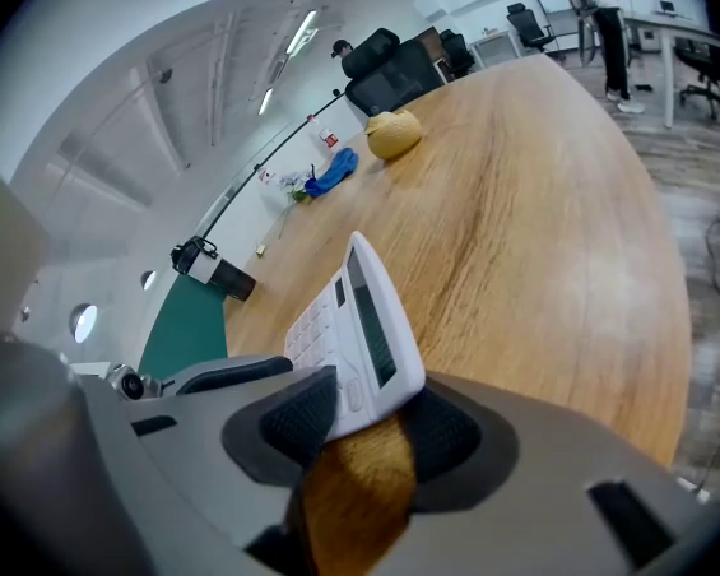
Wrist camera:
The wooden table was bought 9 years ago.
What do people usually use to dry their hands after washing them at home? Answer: A towel
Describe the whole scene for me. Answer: A gripper is holding a white device with buttons above a long wooden table in a bright office-like room. On the table there are a yellow rounded object, a blue cloth and a dark bottle, among other things. Black office chairs and a person standing can be seen in the background.
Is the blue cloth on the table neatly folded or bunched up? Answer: The blue cloth is bunched up.
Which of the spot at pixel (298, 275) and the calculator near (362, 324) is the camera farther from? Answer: The spot at pixel (298, 275) is further away.
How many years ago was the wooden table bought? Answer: The wooden table was bought 9 years ago.
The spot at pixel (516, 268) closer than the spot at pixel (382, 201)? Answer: Yes
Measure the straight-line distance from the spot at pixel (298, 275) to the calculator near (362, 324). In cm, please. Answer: I get 21.6cm.
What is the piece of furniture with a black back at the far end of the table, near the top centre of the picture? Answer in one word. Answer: Chair
